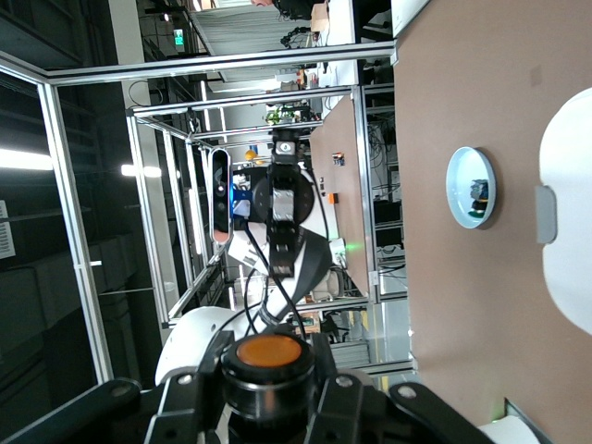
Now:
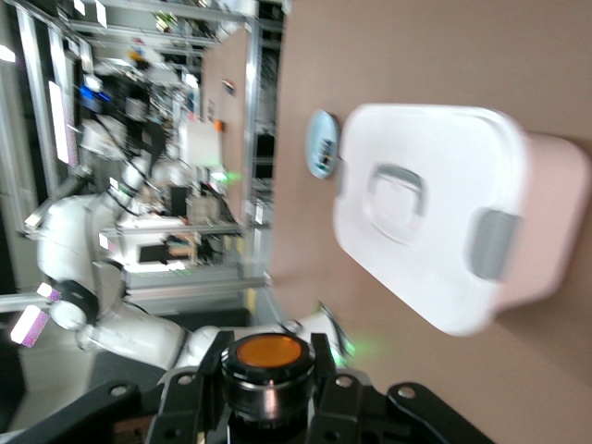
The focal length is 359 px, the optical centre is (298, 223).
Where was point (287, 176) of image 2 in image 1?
[422, 236]
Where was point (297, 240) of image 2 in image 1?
[449, 312]
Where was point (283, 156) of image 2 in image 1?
[414, 215]
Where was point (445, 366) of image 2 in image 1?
out of view
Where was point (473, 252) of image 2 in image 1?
out of view
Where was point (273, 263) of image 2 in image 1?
[417, 340]
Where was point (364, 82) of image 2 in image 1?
[526, 94]
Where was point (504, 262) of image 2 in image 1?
out of view
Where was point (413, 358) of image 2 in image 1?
out of view
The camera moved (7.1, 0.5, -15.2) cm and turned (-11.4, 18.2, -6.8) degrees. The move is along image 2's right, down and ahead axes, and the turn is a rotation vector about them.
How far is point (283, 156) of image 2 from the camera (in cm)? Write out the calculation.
Match in image 1: (414, 215)
Lens distortion: small
Without the rotation = (414, 215) rotated by (11.4, -18.2, 6.8) degrees = (302, 151)
Parallax in x = 302 - 283 = 19 px
Pixels from centre = 302 - 298 = 4 px
Depth = (focal length × move right - pixels from centre × move ahead) / parallax = (359 × 7.1 - 4 × (-15.2)) / 19 = (2548.9 - (-60.8)) / 19 = 2609.7 / 19 = 137.4 cm
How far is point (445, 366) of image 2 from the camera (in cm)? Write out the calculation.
Match in image 1: out of view, so can't triangulate
Estimated depth ≈ 58.8 cm
